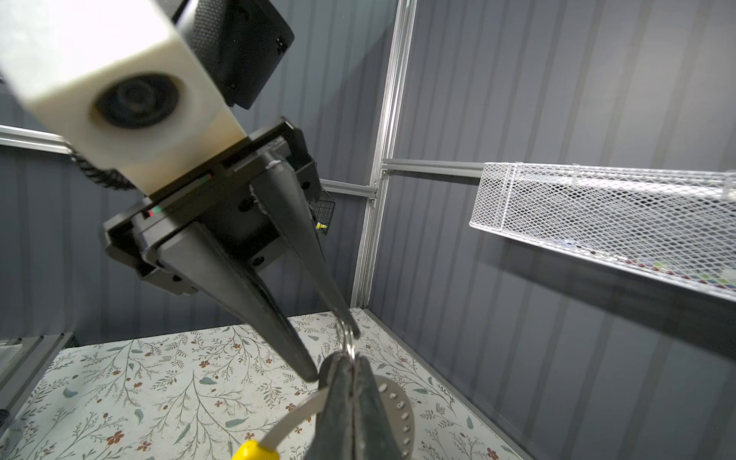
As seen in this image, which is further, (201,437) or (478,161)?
(478,161)

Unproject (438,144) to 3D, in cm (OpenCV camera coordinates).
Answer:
(22.5, -20.0, 68.8)

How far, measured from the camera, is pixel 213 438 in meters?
0.394

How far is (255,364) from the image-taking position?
1.813 feet

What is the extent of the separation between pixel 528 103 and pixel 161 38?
61.2 cm

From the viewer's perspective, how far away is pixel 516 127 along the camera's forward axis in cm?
51.9

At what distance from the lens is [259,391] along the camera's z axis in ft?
1.604

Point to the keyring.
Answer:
(350, 347)

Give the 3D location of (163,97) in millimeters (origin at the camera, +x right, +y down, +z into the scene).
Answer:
(-52, -33, 71)

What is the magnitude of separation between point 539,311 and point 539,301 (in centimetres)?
1.7

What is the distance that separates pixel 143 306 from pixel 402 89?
0.902 m

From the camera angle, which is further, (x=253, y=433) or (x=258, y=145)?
(x=253, y=433)

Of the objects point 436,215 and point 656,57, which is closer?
point 656,57

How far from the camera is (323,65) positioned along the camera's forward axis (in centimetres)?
71.7

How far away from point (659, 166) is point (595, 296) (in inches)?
7.54

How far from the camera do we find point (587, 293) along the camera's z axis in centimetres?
41.4

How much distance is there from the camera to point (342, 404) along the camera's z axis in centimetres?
7.0

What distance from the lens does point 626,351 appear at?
14.73 inches
